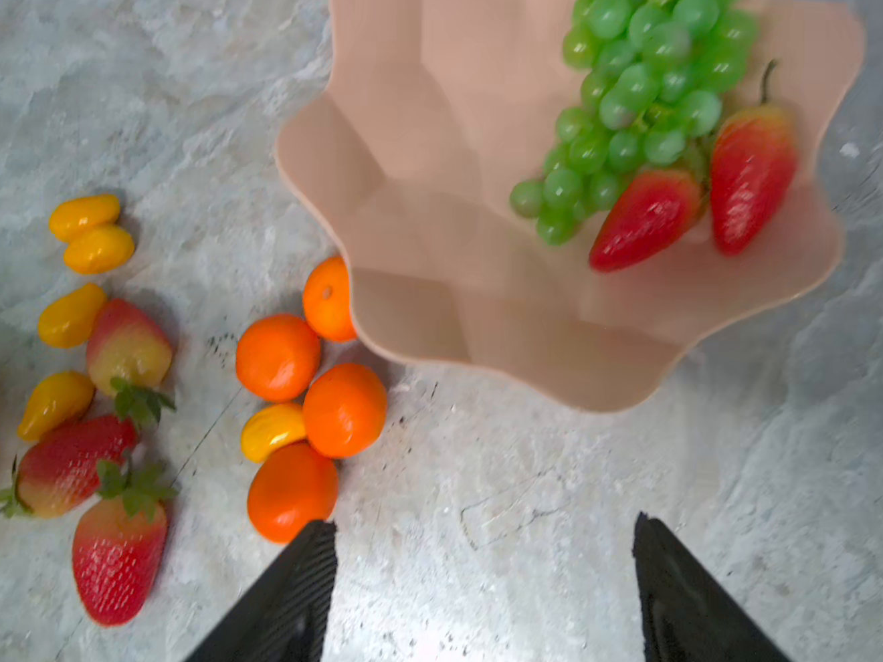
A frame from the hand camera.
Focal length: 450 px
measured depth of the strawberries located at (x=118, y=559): 22.0 cm
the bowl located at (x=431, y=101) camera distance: 25.8 cm
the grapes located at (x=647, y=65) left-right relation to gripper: right
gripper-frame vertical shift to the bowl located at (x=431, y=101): 6.0 cm up
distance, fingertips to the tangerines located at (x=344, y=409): 13.6 cm
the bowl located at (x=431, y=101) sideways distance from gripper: 2.4 cm left
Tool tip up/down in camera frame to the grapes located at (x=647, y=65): up
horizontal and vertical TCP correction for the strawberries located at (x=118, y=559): 17.5 cm left; 12.3 cm down
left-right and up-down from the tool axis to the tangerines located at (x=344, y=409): 6.2 cm left; 5.8 cm down
